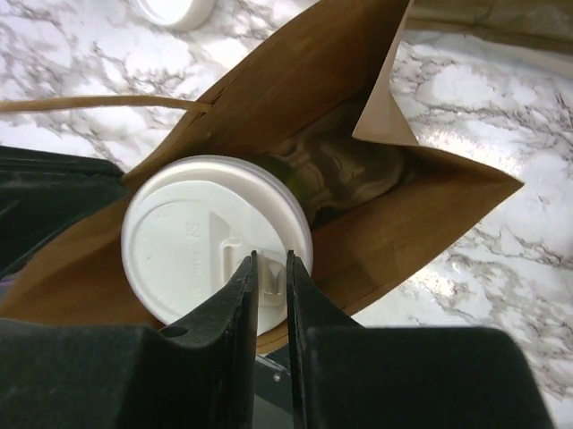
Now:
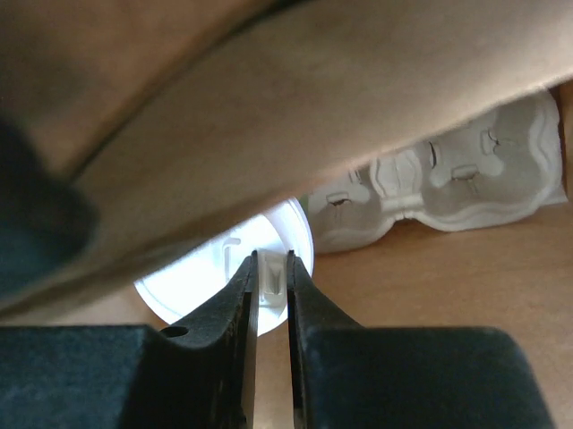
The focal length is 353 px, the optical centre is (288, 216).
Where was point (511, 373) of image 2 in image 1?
on the gripper
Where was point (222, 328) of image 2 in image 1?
on the gripper
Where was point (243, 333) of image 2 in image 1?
on the gripper
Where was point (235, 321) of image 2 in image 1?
on the gripper
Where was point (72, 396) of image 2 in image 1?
on the gripper
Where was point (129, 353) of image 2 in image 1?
on the gripper
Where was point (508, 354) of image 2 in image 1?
on the gripper
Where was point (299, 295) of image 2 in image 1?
on the gripper
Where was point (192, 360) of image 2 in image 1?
on the gripper
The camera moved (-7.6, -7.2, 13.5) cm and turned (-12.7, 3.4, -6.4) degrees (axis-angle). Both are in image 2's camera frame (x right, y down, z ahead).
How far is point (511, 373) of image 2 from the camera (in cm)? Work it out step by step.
Same point in image 1: it moves with the camera, so can't triangulate
Depth by eye ≈ 3.1 cm
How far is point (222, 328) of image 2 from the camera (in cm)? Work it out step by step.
Same point in image 1: it moves with the camera, so can't triangulate
Depth by eye ≈ 7.4 cm
